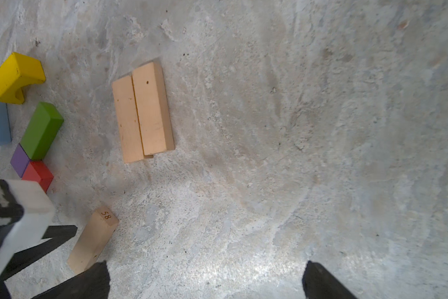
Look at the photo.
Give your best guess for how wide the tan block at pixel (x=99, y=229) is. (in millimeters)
28 millimeters
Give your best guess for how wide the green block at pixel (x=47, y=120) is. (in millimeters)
33 millimeters
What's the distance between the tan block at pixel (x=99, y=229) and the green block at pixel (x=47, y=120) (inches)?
5.2 inches
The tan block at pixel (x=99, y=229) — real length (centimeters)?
7.8 centimeters
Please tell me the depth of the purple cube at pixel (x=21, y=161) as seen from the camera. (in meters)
0.271 meters
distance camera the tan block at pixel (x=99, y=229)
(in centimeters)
22.5 centimeters
